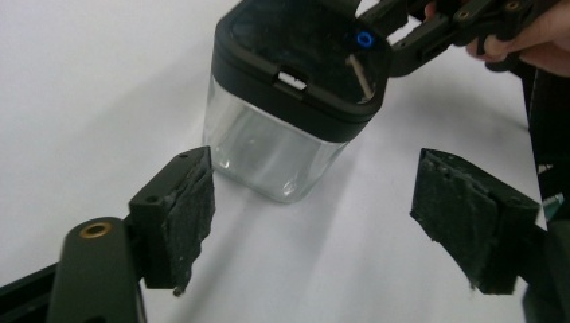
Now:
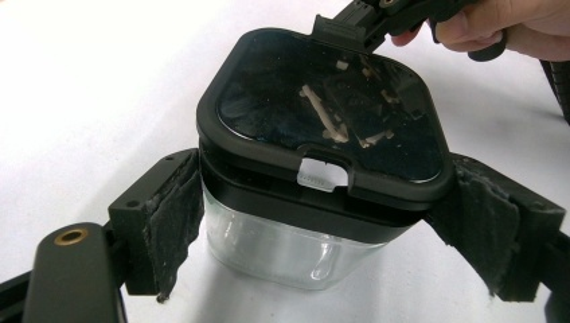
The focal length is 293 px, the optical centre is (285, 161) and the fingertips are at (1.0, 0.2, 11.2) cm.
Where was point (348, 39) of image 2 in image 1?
[345, 5]
